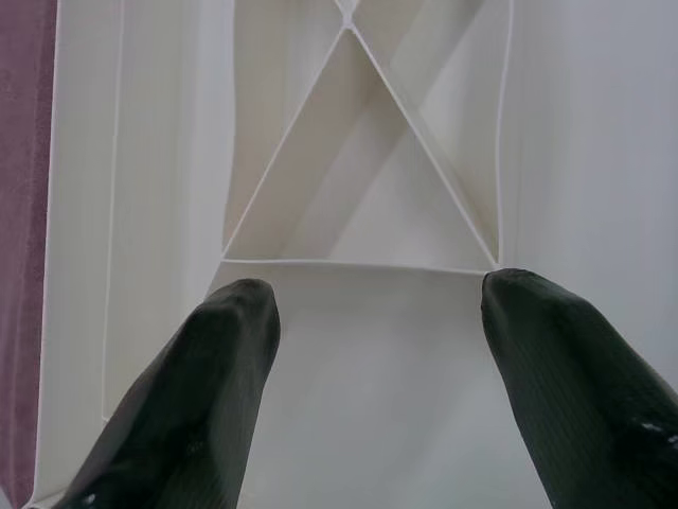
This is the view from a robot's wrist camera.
How far do you reckon point column 528, row 397 is from point column 300, row 232 in mm?
About 115 mm.
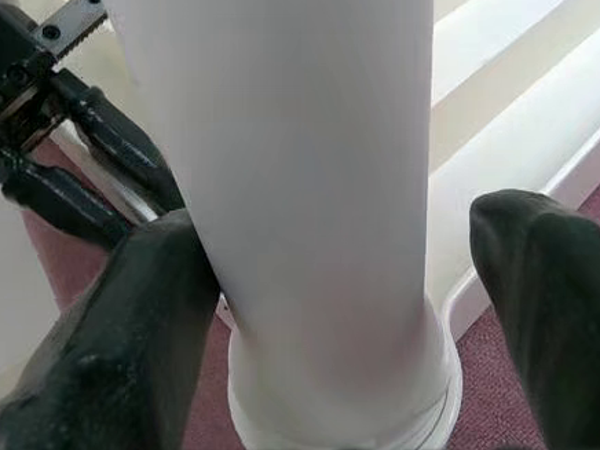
How far do you reckon point column 57, row 52 is from point column 186, row 134 in mm?
About 130 mm.
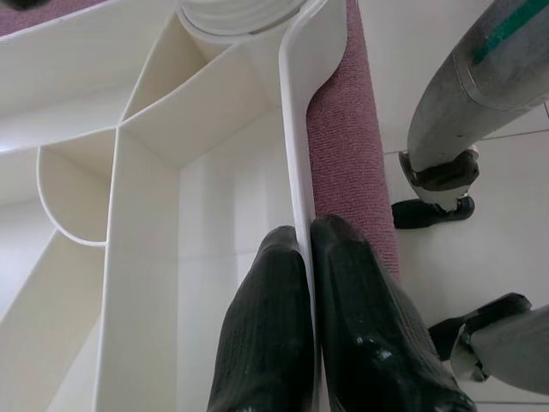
How far do you reckon point column 368, row 269 is from point column 193, row 270 in mm?
About 102 mm.
